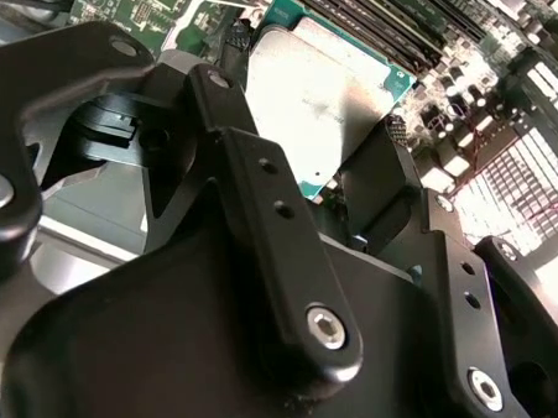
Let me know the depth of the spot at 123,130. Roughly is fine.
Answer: 12 cm
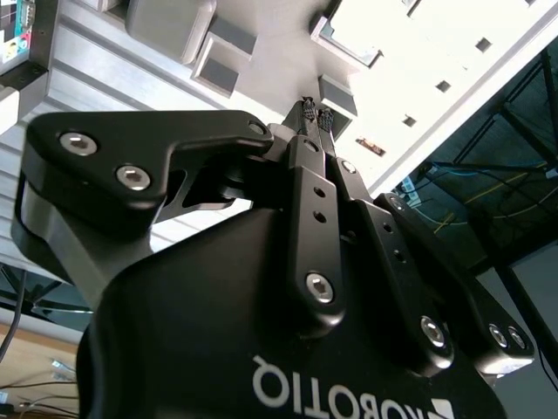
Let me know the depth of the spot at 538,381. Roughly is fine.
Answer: 110 cm
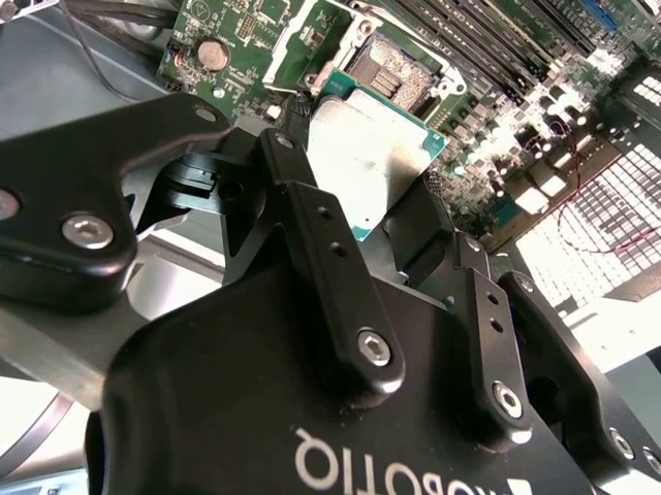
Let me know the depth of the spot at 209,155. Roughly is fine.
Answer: 11 cm
